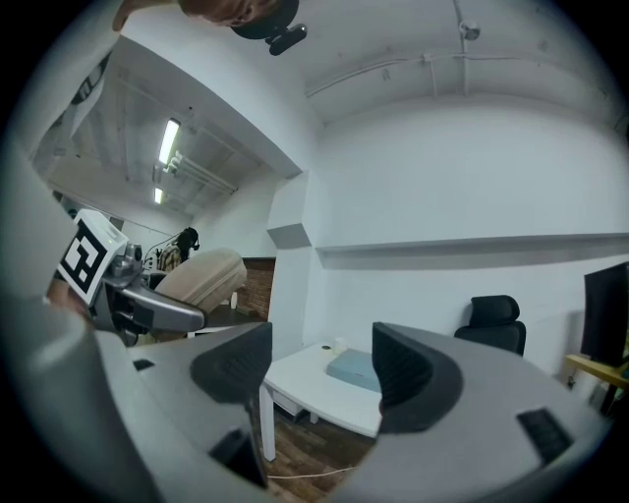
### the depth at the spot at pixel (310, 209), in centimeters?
116.7

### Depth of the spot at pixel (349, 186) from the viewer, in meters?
1.168

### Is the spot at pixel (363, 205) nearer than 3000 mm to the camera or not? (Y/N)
Y

